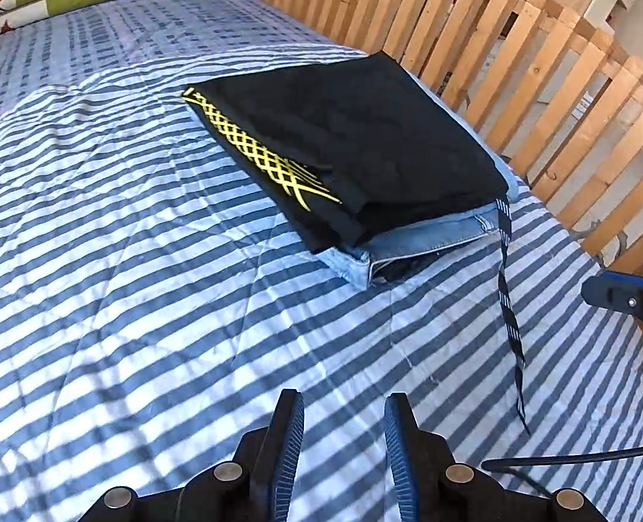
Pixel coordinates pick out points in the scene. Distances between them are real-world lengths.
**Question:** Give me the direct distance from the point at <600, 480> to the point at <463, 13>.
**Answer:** 65.2 cm

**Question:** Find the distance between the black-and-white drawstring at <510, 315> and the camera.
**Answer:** 31.0 cm

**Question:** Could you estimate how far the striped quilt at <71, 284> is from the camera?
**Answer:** 23.2 cm

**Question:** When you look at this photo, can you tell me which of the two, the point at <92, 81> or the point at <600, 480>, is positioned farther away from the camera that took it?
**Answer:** the point at <92, 81>

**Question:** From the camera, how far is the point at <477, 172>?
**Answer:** 31.3 cm

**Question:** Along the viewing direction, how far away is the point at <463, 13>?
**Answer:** 47.5 cm

